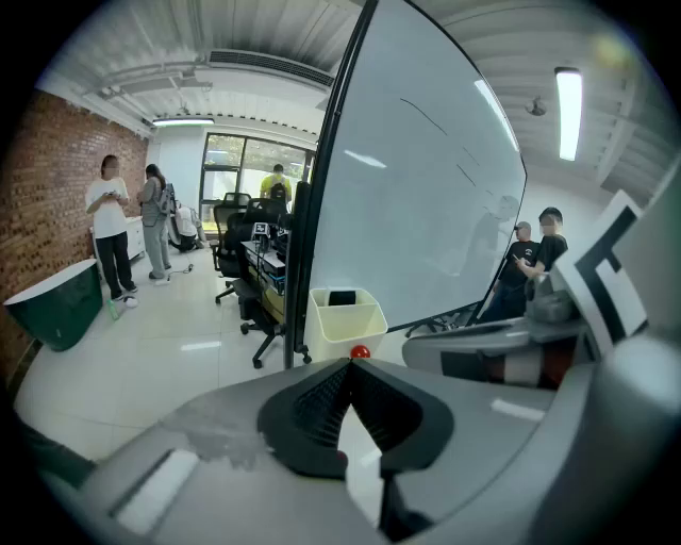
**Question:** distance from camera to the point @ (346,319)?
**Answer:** roughly 283 millimetres

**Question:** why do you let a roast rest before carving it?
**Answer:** so it keeps more of its juices

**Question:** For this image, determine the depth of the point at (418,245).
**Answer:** roughly 336 millimetres

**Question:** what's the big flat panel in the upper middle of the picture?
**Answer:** it looks like a whiteboard with a dark frame.

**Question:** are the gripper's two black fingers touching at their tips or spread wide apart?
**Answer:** their tips are together, or very nearly touching.

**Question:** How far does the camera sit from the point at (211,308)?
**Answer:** roughly 1325 millimetres

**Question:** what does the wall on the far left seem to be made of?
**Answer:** it seems to be made of reddish-brown brick.

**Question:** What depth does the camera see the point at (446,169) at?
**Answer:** roughly 281 millimetres

